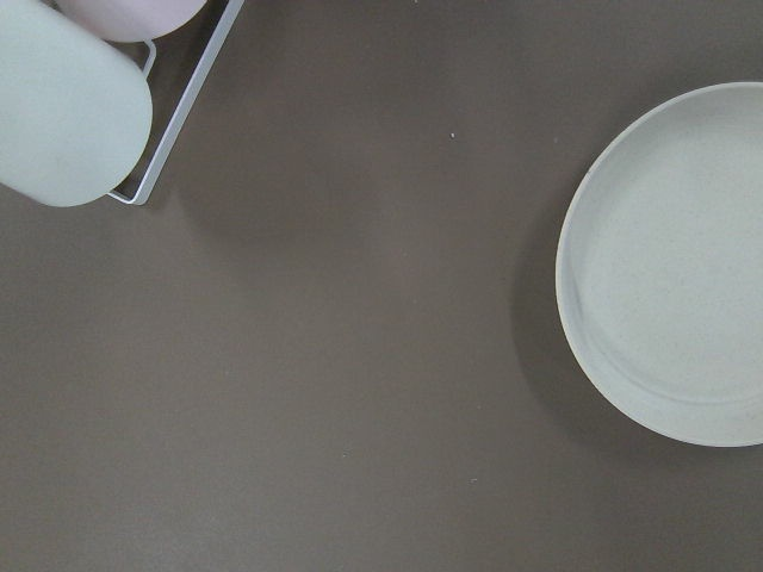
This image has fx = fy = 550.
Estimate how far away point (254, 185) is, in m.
0.339
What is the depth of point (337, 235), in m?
0.340
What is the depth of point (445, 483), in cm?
34.9
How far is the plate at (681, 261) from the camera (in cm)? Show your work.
True size ≈ 19.1 cm
Opposite edges: (658, 106), (658, 433)
Size in pixels = 433 - 106 = 327 px
Depth = focal length * true size / size in pixels = 550 * 19.1 / 327 = 32.1 cm
